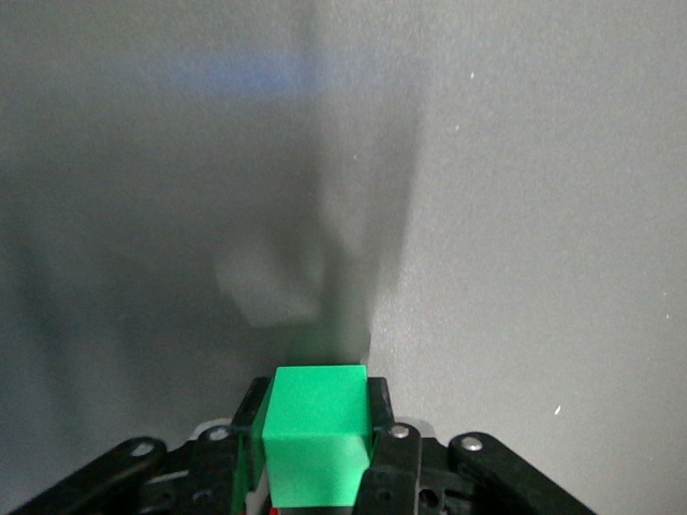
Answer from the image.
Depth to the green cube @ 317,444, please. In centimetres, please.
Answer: 13 cm
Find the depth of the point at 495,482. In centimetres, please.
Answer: 9 cm
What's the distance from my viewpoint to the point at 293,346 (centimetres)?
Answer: 16 cm
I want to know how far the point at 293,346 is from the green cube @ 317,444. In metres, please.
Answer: 0.04 m
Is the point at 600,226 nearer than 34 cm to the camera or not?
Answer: Yes
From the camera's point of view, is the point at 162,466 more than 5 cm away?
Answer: Yes
